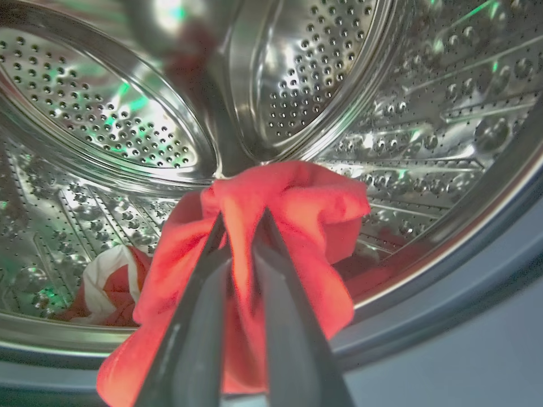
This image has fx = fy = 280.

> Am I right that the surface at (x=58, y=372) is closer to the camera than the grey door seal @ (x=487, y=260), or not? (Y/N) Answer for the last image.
N
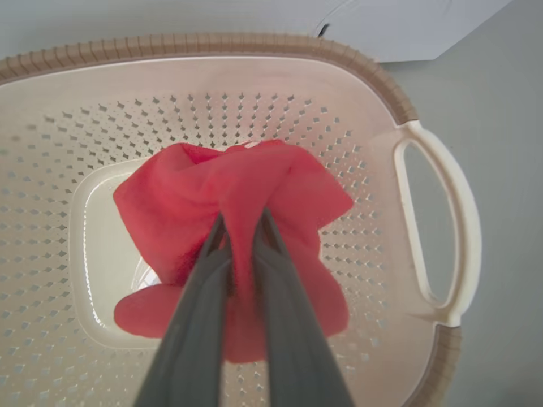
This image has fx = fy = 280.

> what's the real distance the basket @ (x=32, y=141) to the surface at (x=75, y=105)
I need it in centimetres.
4.6
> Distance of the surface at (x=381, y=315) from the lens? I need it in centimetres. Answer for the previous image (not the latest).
17.0
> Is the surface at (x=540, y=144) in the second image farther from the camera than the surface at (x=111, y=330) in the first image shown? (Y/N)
Y
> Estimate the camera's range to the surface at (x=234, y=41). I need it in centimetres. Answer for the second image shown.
16.9
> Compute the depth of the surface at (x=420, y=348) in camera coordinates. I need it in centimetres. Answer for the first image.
15.2
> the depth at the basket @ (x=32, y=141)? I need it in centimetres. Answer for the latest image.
19.5
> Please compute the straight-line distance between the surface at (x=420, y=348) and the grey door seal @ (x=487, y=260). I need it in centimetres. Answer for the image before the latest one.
5.7
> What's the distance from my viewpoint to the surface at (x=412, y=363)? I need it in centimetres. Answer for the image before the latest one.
15.2
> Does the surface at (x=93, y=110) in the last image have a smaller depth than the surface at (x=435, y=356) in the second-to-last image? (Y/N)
N
